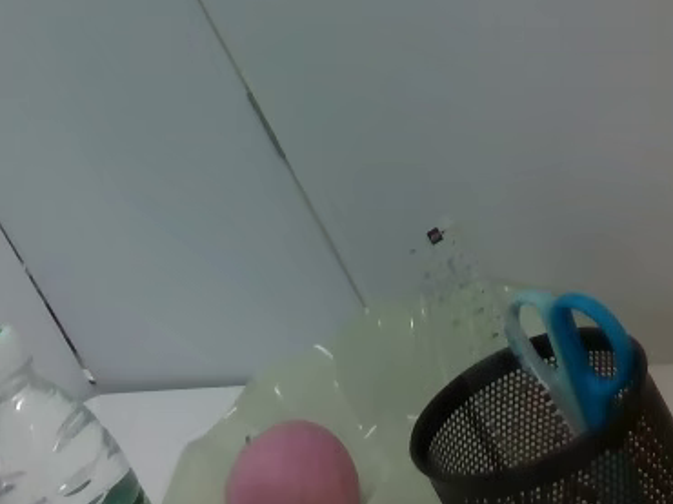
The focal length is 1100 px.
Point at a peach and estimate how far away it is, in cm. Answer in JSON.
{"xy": [290, 479], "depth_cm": 52.6}
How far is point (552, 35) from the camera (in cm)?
50.4
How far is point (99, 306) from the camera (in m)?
0.933
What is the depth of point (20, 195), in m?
0.935
